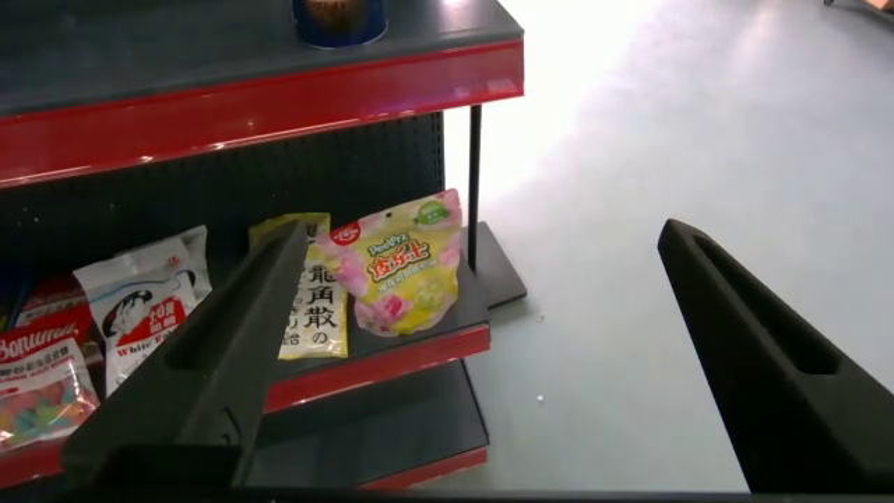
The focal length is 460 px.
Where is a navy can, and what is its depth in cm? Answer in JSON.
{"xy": [340, 23], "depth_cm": 30.0}
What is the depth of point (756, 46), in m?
2.098
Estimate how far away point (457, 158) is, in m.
1.628
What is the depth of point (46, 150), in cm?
28.1
